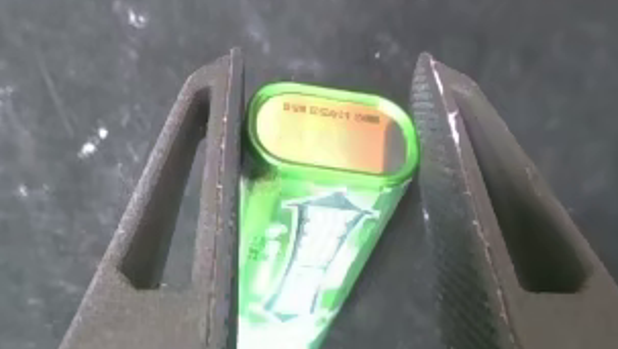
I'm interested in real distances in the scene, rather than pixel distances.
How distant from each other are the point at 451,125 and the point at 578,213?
81 millimetres

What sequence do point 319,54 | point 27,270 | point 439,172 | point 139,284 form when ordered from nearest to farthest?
point 139,284
point 439,172
point 319,54
point 27,270

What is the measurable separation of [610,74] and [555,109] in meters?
0.015

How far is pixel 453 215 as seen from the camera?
0.099 metres

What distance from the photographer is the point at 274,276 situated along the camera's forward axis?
0.132 meters

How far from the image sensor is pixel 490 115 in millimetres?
106

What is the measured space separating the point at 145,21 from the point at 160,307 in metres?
0.104

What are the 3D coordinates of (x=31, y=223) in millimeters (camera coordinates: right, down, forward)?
(-77, 13, 182)

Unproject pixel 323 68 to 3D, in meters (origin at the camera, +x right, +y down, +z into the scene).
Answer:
(0.003, -0.026, 0.163)

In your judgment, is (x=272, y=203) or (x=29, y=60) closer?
(x=272, y=203)

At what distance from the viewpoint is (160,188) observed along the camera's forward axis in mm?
94

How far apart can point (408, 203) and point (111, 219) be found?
0.262ft

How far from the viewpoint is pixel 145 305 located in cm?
7.7

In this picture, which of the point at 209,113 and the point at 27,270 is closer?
the point at 209,113

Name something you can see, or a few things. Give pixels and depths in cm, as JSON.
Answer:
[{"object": "green gum pack", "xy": [313, 219], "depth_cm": 11.8}]

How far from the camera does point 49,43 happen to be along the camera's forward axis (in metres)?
0.166

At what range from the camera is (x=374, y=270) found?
0.179 meters

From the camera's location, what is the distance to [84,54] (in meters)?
0.166
